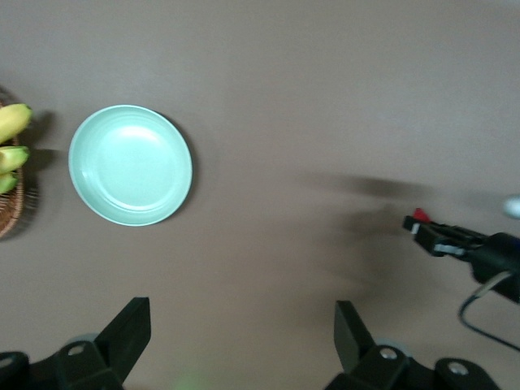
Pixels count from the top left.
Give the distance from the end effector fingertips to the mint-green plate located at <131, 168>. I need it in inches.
17.4
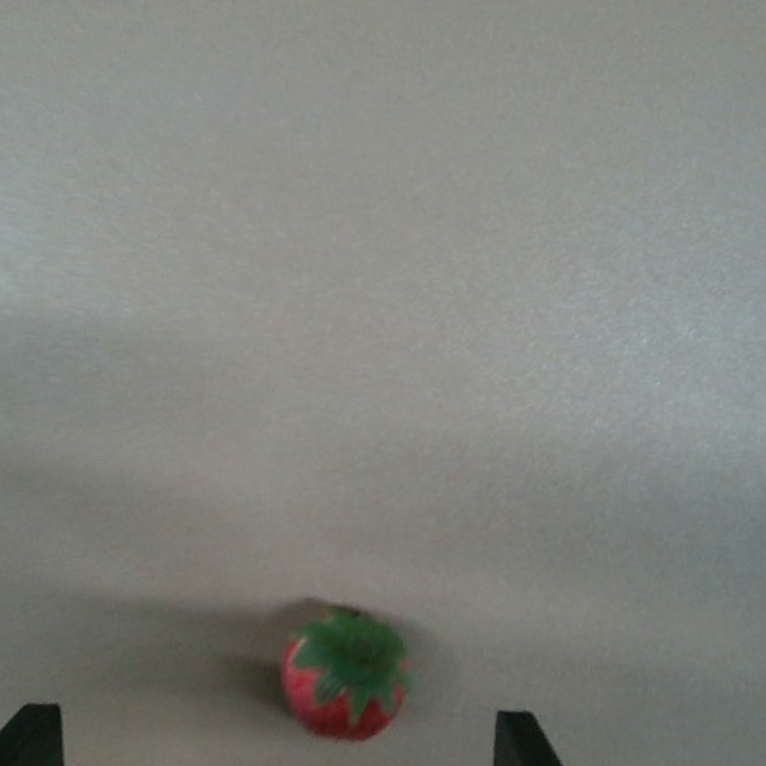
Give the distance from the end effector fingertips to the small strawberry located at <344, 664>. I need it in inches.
1.0
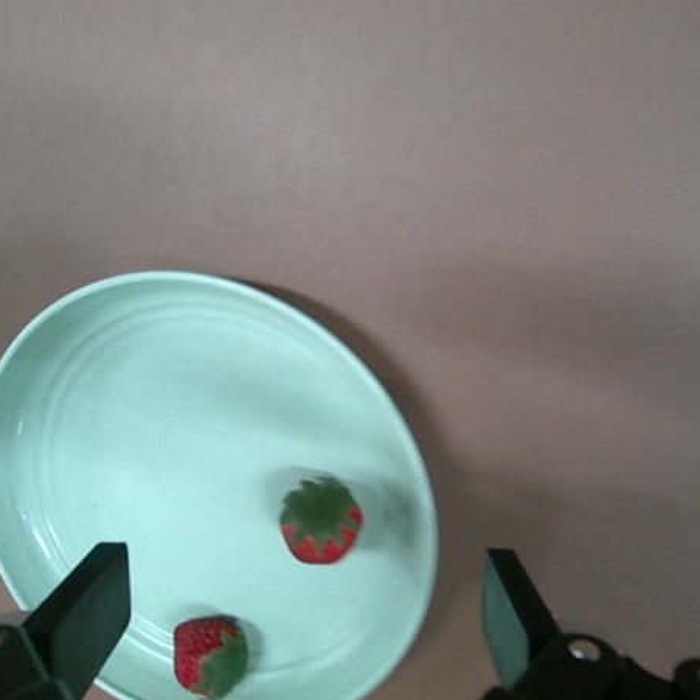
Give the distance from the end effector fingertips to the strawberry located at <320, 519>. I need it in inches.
2.3
